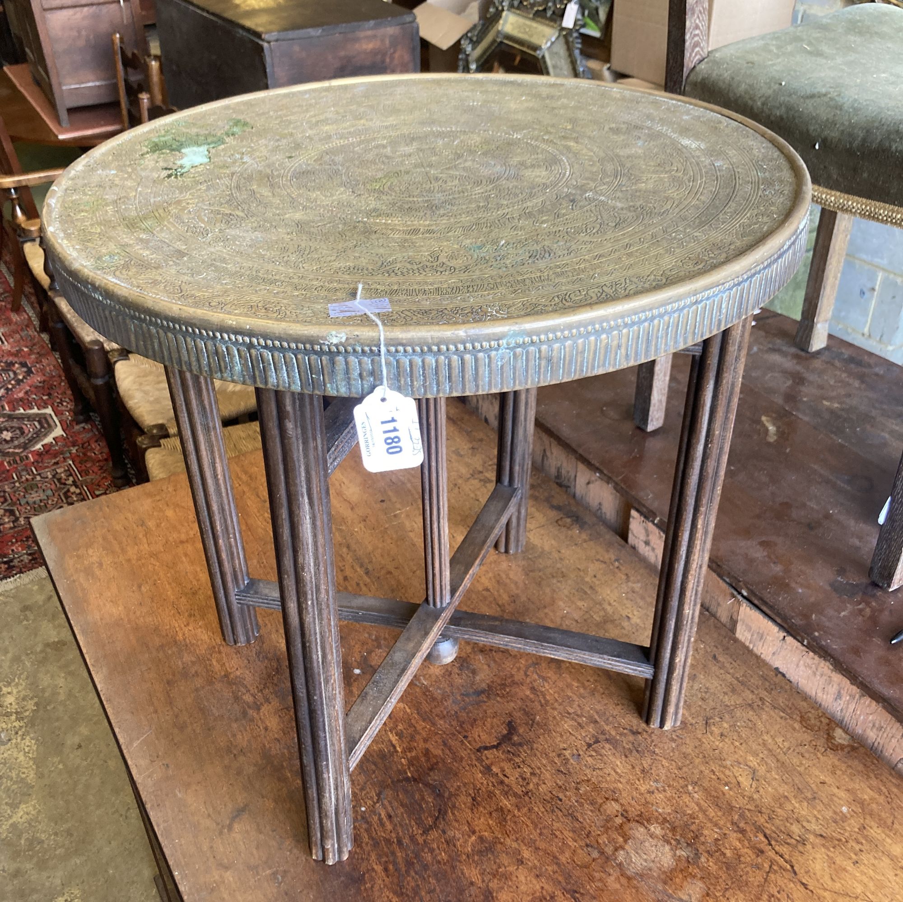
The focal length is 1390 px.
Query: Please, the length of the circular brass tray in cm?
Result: 54.6 centimetres
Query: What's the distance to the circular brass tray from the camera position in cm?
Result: 99.5 centimetres
